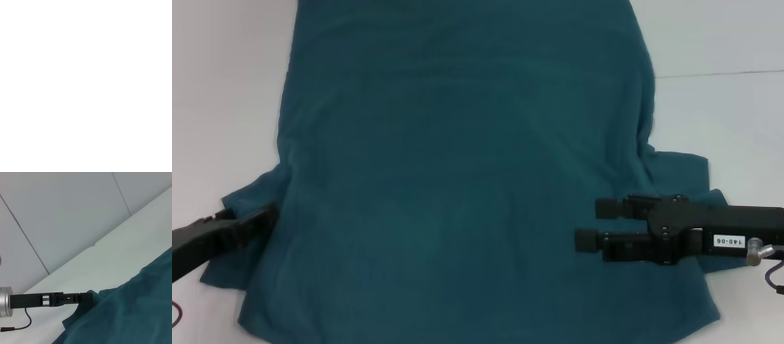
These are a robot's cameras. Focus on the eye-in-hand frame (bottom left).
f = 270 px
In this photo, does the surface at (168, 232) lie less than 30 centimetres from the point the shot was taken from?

nope

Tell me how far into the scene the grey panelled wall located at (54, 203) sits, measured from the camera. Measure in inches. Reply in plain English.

The distance from the camera to the grey panelled wall located at (54, 203) is 35.4 inches.

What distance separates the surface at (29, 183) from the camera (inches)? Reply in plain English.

Along the camera's viewing axis, the surface at (29, 183) is 33.5 inches out.

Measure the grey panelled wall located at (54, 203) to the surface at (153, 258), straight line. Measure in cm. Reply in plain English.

In the real scene, the grey panelled wall located at (54, 203) and the surface at (153, 258) are separated by 40.9 centimetres, point to point.

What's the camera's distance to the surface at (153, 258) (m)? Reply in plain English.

Looking through the camera, the surface at (153, 258) is about 0.642 metres away.

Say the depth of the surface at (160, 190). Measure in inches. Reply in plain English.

The distance between the lens and the surface at (160, 190) is 43.2 inches.

